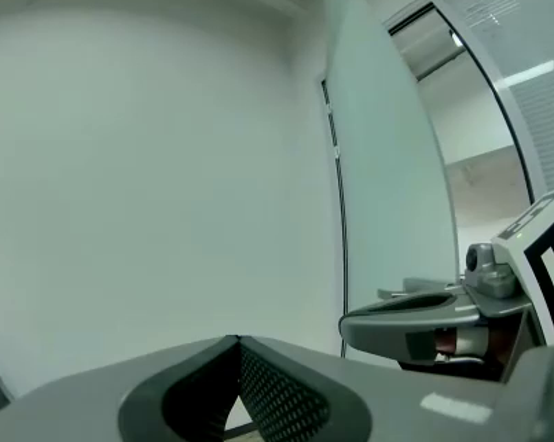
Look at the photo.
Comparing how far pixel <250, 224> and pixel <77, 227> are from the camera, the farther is pixel <250, 224>.
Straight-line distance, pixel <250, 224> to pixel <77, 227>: 82 centimetres.
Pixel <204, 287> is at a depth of 89 centimetres.
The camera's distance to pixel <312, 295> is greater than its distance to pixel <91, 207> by 54 centimetres.
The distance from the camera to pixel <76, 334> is 51 centimetres.
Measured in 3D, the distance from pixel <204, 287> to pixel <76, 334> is 60 centimetres.
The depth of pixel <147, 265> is 75 centimetres.
